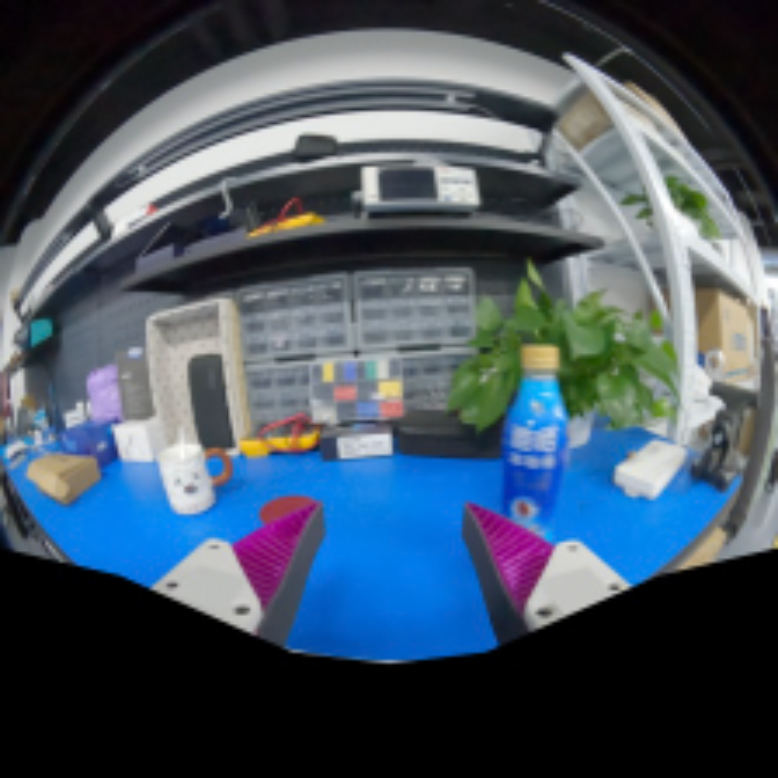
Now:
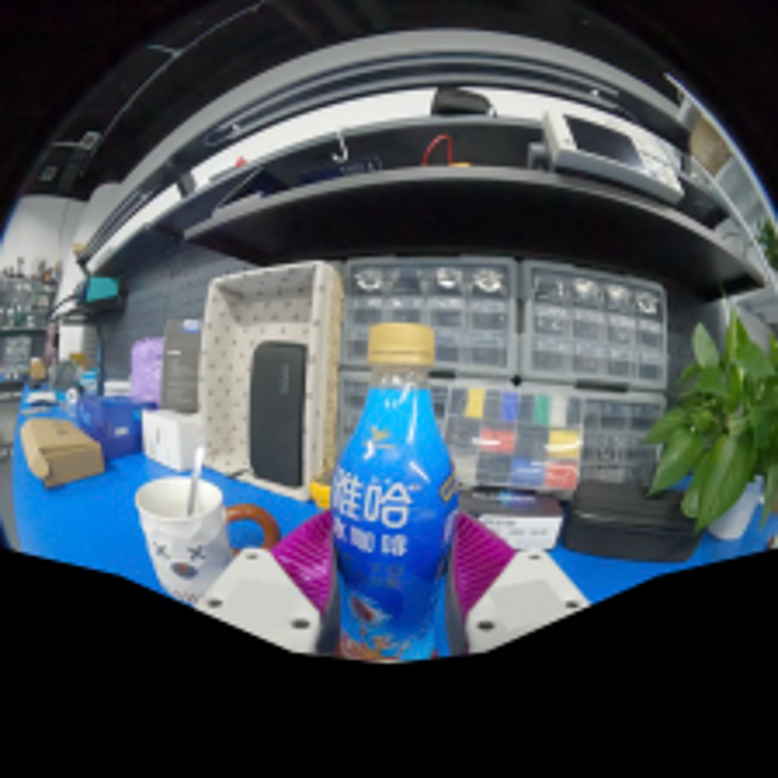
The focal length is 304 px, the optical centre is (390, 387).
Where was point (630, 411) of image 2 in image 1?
[446, 361]
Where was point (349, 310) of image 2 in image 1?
[243, 324]
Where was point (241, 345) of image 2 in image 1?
[174, 360]
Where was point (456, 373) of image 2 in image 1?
[316, 355]
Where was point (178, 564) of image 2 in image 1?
[187, 486]
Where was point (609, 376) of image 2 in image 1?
[423, 340]
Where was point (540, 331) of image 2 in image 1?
[367, 319]
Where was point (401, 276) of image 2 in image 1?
[273, 296]
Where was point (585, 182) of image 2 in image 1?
[386, 219]
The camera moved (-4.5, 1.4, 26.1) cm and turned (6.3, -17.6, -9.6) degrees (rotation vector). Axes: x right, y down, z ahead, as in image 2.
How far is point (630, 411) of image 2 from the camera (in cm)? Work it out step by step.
Match in image 1: (446, 361)
Lens distortion: too large to triangulate
Estimated depth ≈ 36.9 cm
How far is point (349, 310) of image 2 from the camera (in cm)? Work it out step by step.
Match in image 1: (243, 324)
Lens distortion: too large to triangulate
Estimated depth ≈ 48.5 cm
